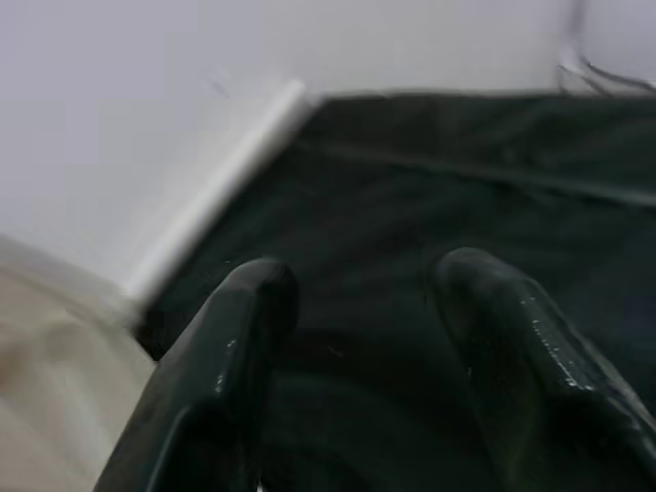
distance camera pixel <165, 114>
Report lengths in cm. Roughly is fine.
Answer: roughly 42cm
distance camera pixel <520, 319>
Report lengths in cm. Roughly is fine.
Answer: roughly 7cm
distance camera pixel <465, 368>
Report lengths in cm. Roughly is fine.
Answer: roughly 8cm
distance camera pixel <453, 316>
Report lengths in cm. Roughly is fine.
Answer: roughly 9cm
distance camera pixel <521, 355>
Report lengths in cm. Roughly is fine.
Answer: roughly 6cm
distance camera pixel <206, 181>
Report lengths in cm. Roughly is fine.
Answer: roughly 46cm
